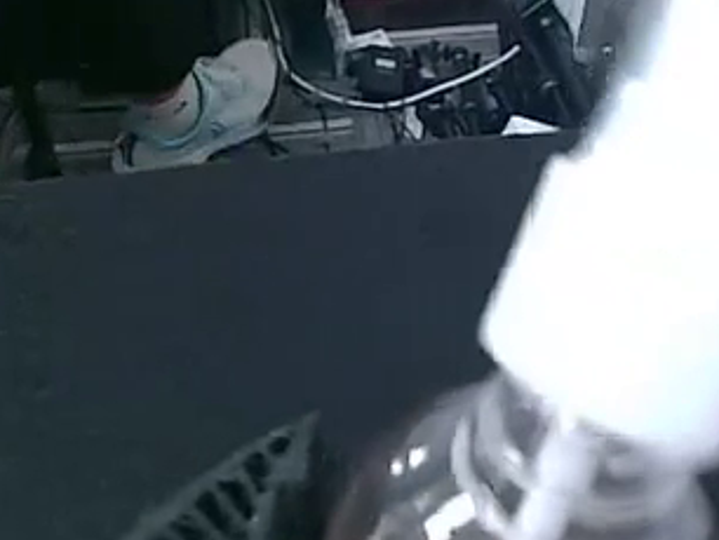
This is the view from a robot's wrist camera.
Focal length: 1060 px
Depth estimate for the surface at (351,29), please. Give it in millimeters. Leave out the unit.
1633
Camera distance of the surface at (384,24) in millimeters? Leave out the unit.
1650
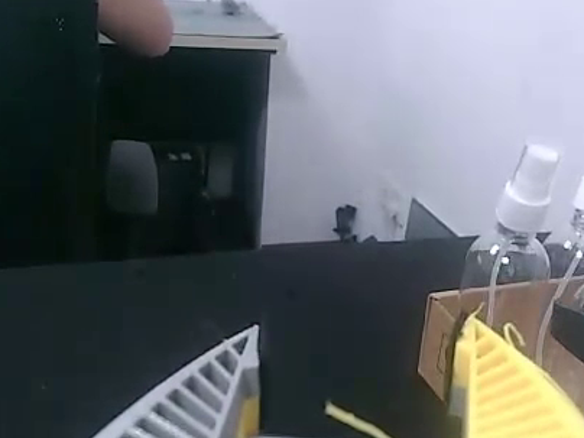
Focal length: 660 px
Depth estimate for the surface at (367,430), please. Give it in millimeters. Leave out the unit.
335
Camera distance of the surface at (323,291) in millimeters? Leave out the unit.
464
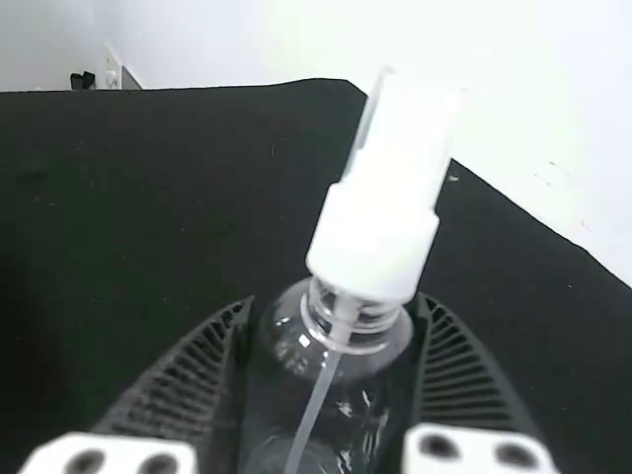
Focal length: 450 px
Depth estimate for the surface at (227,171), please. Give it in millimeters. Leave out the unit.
300
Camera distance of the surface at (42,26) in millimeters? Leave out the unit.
1293
